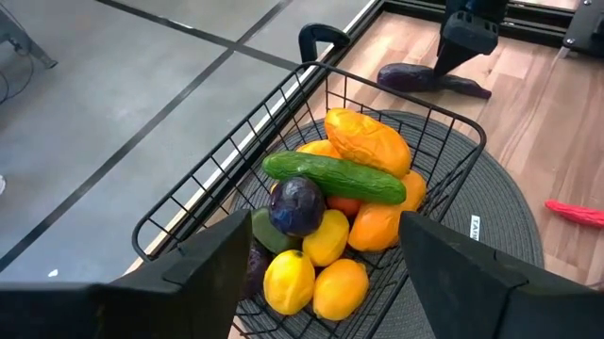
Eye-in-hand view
Quick check: is the green cucumber on the right side of the gripper? -> Yes.
Must the gripper travel right to line up horizontally with the orange mango, which stays where it is? -> Yes.
which way from the gripper is the purple plum in the image, left or right? -> left
Does forward motion of 90 millimeters put the gripper's fingertips on the far side of the point level with the orange mango? -> No.
To put the orange mango at the purple plum, which way in the frame must it move? Answer with up or down. -> down
